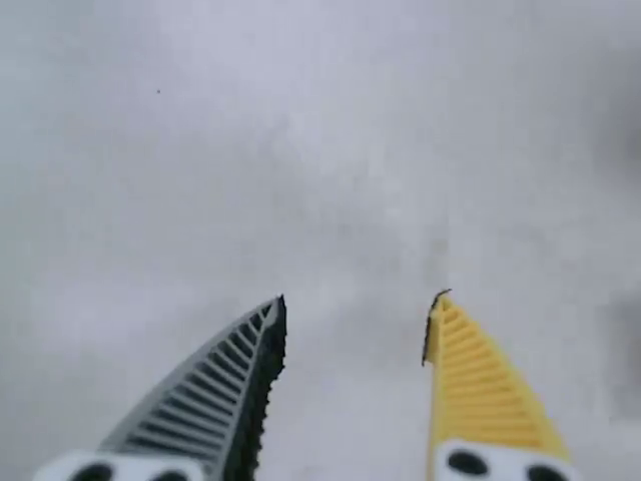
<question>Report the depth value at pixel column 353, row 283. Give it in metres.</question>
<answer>0.15 metres.</answer>
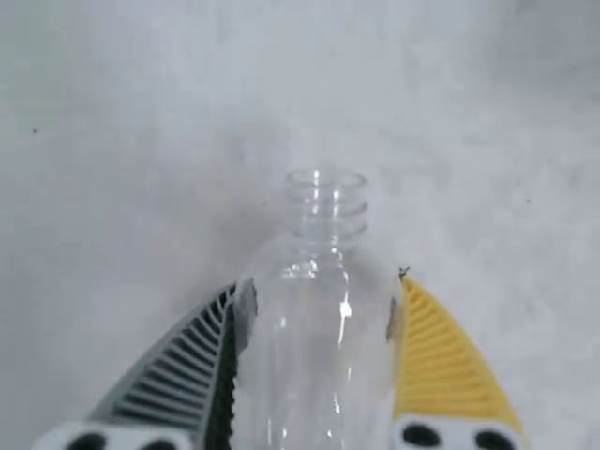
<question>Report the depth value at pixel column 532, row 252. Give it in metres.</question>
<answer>0.14 metres.</answer>
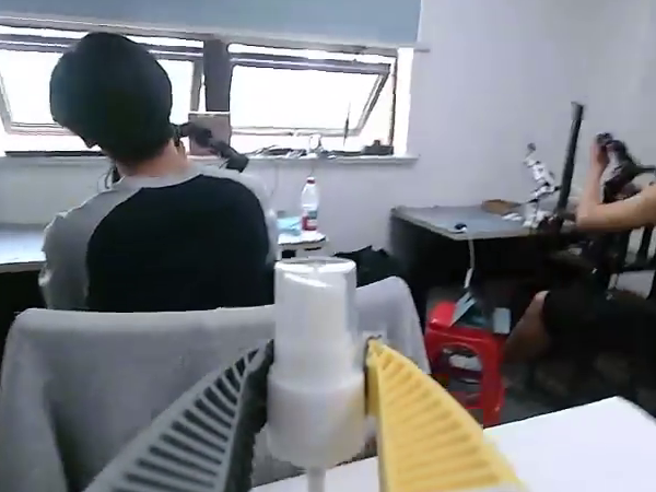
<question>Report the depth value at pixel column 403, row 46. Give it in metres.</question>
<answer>2.46 metres.</answer>
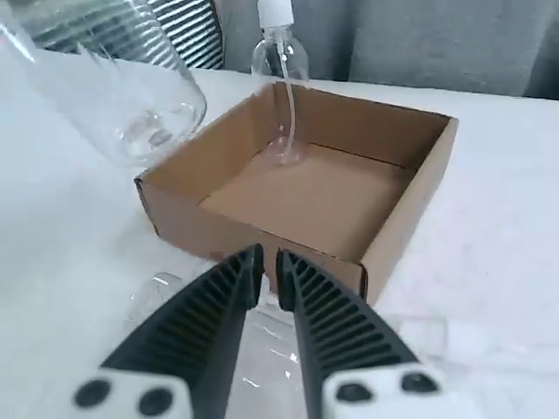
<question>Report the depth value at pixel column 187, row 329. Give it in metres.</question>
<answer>0.10 metres.</answer>
